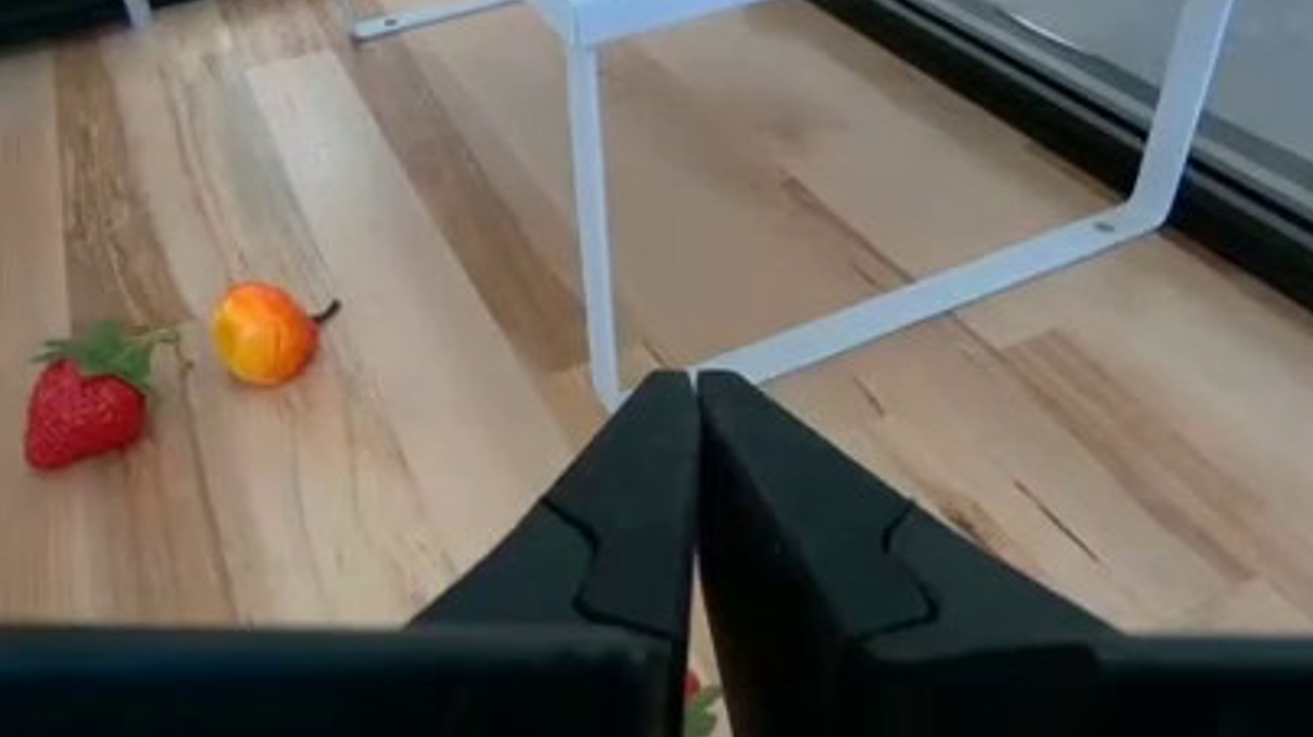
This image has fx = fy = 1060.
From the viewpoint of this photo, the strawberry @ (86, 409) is 30.2 centimeters away.
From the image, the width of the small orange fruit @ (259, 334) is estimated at 3.2 centimeters.
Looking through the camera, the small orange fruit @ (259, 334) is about 32.5 centimeters away.
